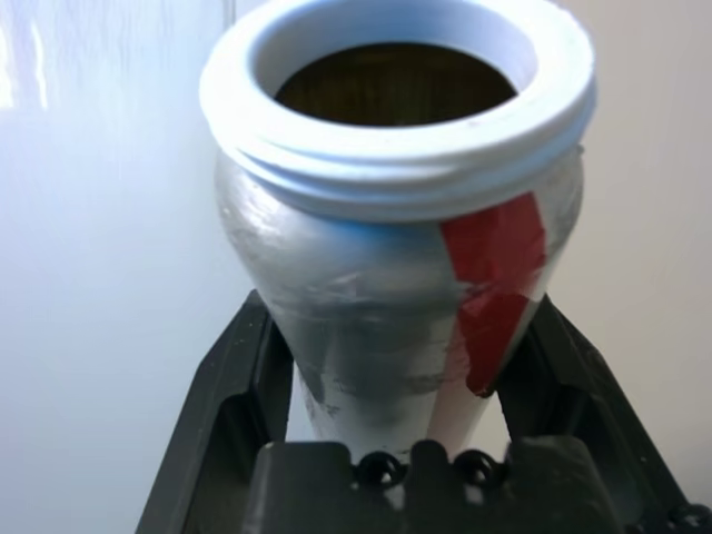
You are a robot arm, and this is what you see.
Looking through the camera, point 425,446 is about 63 millimetres away.
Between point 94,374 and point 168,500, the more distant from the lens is point 94,374.
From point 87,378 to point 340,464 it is 313 millimetres.
